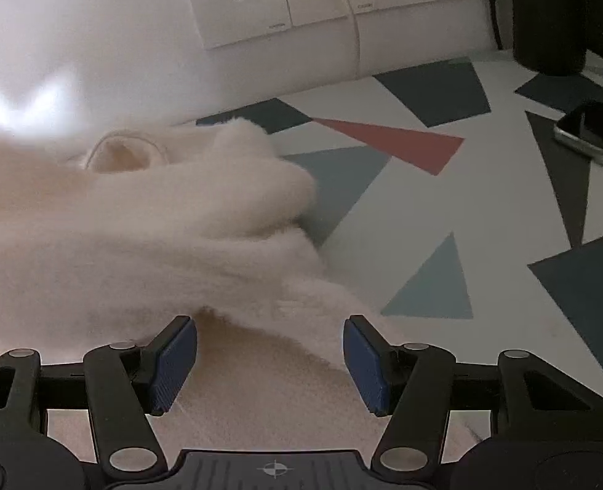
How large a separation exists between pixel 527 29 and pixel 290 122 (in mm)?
260

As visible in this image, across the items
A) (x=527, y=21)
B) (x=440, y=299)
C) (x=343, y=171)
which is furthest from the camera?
(x=527, y=21)

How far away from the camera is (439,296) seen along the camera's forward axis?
23.4cm

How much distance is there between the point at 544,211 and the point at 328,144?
17.5cm

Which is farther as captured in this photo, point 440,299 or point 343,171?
point 343,171

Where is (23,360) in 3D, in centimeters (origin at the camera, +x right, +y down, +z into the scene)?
(-5.7, 2.5, 8.0)

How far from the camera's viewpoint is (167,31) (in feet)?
1.252

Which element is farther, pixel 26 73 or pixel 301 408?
pixel 26 73

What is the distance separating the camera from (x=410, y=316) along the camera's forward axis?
8.95 inches

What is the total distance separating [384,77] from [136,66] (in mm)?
245

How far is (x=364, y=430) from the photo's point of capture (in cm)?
17.9

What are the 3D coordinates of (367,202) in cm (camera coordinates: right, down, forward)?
(4.3, -2.7, 29.8)

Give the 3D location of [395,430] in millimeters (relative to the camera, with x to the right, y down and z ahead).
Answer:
(15, 29, 67)

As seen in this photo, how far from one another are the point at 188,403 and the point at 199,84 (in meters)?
0.324

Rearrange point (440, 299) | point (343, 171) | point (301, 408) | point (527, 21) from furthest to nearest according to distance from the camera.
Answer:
point (527, 21) > point (343, 171) > point (440, 299) > point (301, 408)

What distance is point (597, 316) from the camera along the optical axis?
7.89 inches

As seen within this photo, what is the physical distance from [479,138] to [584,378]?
209 mm

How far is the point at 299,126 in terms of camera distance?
0.389 metres

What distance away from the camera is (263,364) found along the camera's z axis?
0.208 meters

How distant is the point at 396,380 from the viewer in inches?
3.65

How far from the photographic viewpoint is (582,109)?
31.6cm

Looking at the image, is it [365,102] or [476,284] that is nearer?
[476,284]

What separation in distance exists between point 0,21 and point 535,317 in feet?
1.606
